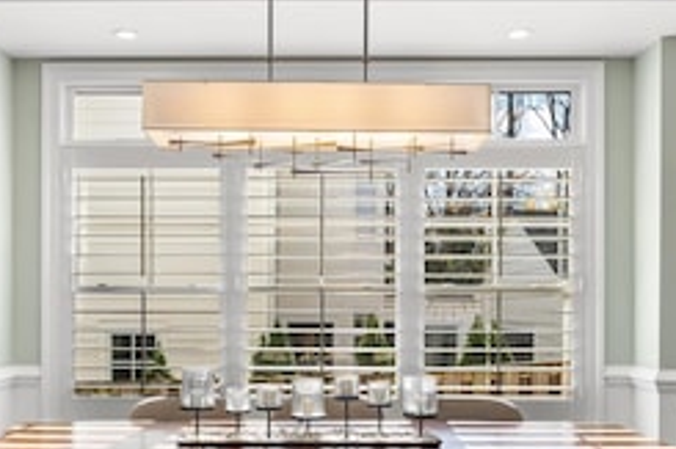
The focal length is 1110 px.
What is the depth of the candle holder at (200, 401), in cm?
381.2
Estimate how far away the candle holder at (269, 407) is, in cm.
386.1
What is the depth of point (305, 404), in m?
3.898
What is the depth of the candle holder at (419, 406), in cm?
385.4
